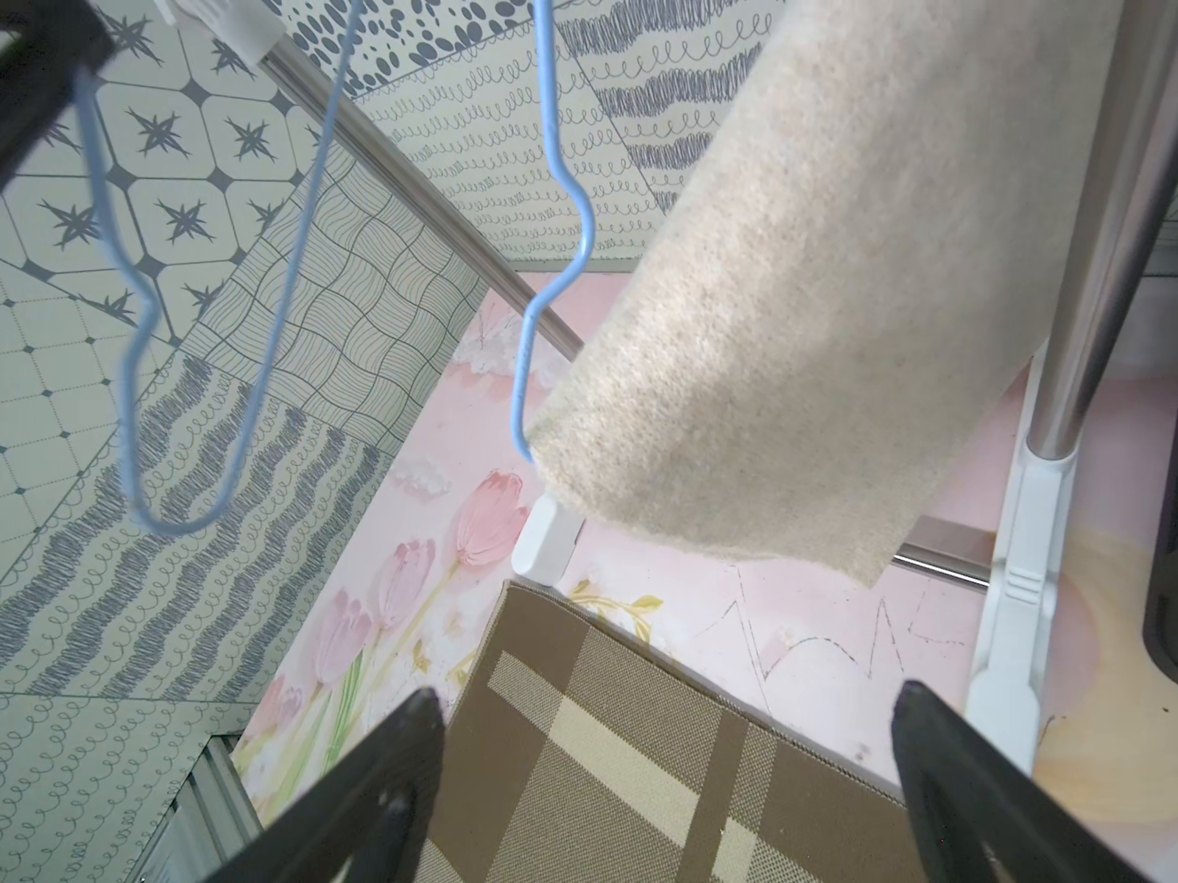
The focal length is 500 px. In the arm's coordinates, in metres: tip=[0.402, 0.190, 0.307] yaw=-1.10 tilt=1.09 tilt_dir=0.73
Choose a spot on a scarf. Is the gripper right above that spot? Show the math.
Scarf: pixel (803, 307)
Where the gripper would land: (868, 758)
Error right in the image ~ 0.037 m (measured in the arm's xy plane; from this camera angle, the point appears left of the landing spot)
Error up in the image ~ 0.101 m
Image right, in the arm's axes = (cos(yaw), sin(yaw)) = (cos(-1.10), sin(-1.10)) = (0.454, -0.891)
Image up, in the arm's axes = (-sin(yaw), cos(yaw)) = (0.891, 0.454)
Move = error right * image right + error up * image up = 0.037 * (0.454, -0.891) + 0.101 * (0.891, 0.454) = (0.107, 0.013) m
New position = tip + move = (0.402, 0.190) + (0.107, 0.013) = (0.509, 0.203) m
Length of the move = sqrt(0.107**2 + 0.013**2) = 0.108 m
Lined up (within 0.02 m)? 0.108 >= 0.02, so no
